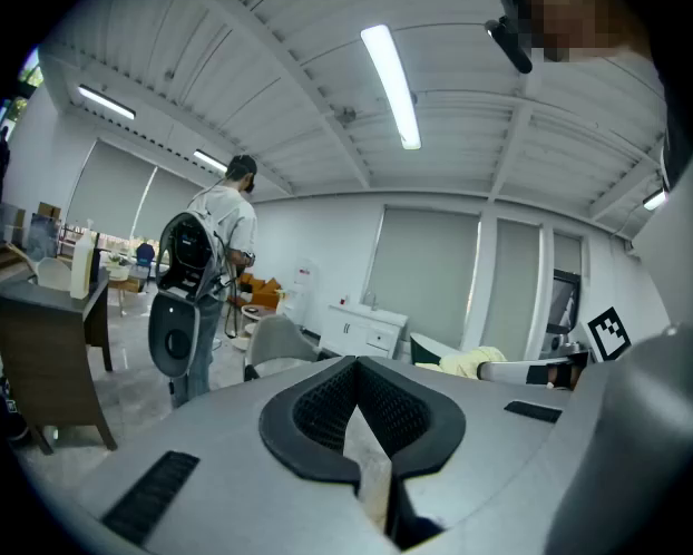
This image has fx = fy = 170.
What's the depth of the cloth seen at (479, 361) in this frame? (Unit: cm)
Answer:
~16.5 cm
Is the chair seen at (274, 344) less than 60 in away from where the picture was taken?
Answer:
yes
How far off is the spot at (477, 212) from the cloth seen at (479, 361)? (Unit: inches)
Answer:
~110.7 in
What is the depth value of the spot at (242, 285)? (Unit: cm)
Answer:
~323.0 cm
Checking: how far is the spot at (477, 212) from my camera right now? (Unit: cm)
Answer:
~204.1 cm
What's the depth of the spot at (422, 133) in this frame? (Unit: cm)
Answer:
~144.7 cm
